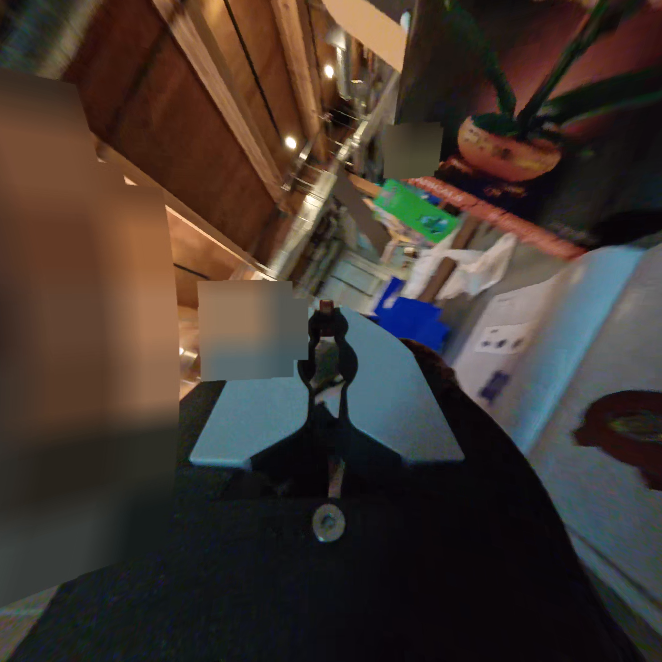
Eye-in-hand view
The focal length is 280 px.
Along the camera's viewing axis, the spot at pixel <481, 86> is 15.2 cm out.
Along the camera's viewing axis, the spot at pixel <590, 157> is 15.7 cm out.
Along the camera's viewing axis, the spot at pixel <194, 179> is 325.4 cm out.
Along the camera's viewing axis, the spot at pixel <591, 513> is 12.7 cm out.
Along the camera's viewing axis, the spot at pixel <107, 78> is 209.1 cm out.
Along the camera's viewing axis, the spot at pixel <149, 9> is 212.4 cm out.
